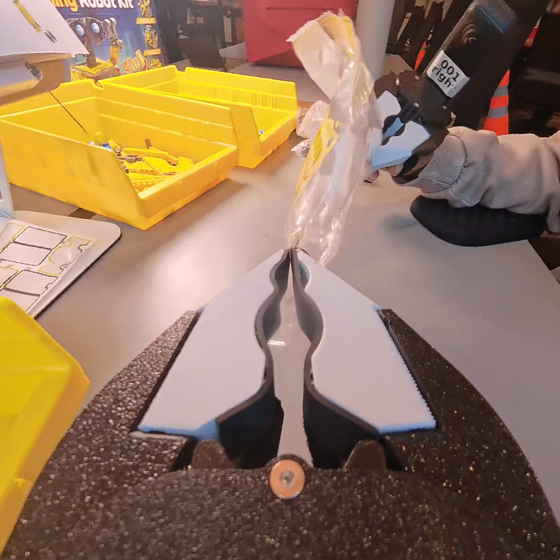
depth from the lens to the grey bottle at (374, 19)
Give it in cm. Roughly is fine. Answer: 77
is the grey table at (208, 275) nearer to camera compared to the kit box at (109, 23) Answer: Yes
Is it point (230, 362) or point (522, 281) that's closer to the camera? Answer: point (230, 362)
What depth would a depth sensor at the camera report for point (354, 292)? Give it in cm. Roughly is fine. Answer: 10
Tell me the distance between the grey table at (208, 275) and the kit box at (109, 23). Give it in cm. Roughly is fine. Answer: 52
